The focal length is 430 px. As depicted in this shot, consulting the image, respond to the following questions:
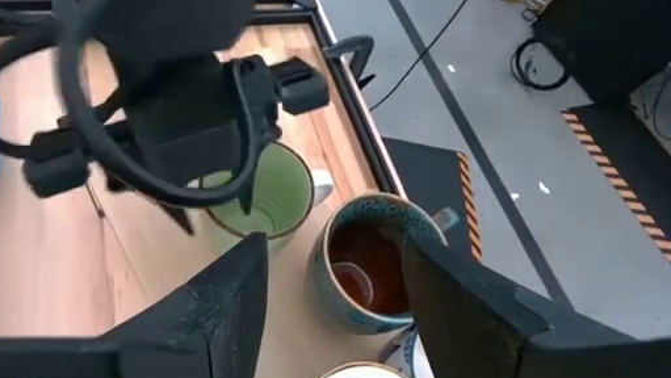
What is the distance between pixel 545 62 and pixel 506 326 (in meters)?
2.611

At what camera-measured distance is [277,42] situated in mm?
743

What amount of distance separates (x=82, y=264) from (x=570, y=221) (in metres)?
1.879

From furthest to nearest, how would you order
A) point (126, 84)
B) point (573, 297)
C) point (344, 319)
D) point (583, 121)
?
point (583, 121)
point (573, 297)
point (344, 319)
point (126, 84)

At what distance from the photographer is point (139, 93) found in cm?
19.9

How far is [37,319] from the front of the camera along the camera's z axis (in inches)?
17.56

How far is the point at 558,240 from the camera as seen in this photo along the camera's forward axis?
1792 millimetres

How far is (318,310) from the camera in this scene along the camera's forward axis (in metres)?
0.400

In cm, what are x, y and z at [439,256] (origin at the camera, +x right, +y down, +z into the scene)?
(2.1, 1.4, 9.1)

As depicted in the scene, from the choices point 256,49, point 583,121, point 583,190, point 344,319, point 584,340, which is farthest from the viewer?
point 583,121

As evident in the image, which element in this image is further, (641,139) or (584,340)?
(641,139)

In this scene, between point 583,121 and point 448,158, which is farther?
point 583,121

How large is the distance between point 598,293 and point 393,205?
1.713 metres

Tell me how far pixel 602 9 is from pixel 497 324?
8.473ft

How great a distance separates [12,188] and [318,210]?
390 millimetres

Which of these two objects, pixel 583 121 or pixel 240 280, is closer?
pixel 240 280

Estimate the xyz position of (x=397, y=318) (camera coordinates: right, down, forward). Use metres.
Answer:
(0.041, 0.089, 0.300)

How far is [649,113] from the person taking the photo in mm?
2311

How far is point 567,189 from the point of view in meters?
1.946

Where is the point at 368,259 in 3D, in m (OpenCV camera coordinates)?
(0.029, 0.065, 0.401)

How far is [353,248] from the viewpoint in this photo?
0.395 meters

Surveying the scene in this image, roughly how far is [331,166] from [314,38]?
0.272 meters

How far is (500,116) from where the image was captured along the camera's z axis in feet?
6.779
